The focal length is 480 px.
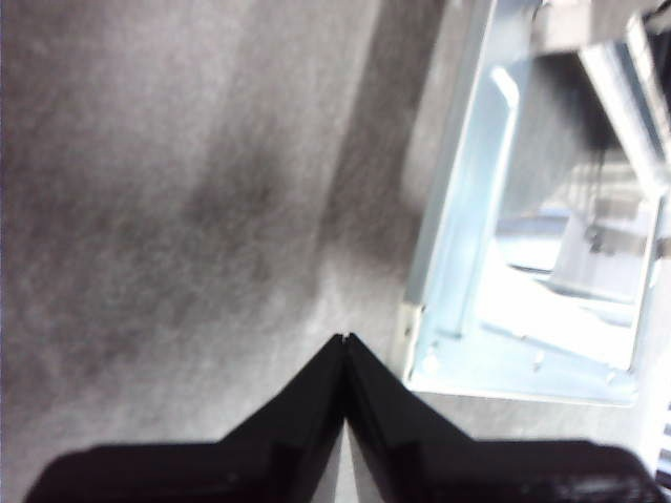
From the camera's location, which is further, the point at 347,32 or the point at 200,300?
the point at 347,32

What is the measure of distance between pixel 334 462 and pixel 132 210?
72mm

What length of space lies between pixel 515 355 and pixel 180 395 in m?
0.11

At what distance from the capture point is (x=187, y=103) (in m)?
0.11

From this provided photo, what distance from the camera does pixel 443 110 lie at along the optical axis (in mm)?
193

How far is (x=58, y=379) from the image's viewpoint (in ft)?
0.33

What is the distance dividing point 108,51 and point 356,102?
77 millimetres

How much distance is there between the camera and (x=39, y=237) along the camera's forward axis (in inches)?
3.73

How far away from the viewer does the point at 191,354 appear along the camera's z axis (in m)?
0.12

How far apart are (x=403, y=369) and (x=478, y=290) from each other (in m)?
0.04

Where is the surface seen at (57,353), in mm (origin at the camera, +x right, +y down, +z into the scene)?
(-57, 21, 99)

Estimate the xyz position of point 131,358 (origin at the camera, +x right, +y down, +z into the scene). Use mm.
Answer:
(-47, 25, 111)

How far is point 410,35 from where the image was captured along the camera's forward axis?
171mm

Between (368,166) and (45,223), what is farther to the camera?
(368,166)

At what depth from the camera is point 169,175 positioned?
0.11m

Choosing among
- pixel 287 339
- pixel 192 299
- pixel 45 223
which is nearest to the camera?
pixel 45 223

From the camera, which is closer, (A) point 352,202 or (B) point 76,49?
(B) point 76,49

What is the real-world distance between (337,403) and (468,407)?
0.523 feet

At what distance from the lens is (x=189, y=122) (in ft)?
0.38

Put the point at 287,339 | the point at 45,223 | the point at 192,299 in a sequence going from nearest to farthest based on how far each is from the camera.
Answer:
the point at 45,223
the point at 192,299
the point at 287,339

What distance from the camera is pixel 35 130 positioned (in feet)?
0.30

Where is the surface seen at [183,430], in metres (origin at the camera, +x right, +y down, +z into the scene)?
(-0.039, 0.046, 0.123)

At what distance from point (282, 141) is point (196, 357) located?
0.06 meters
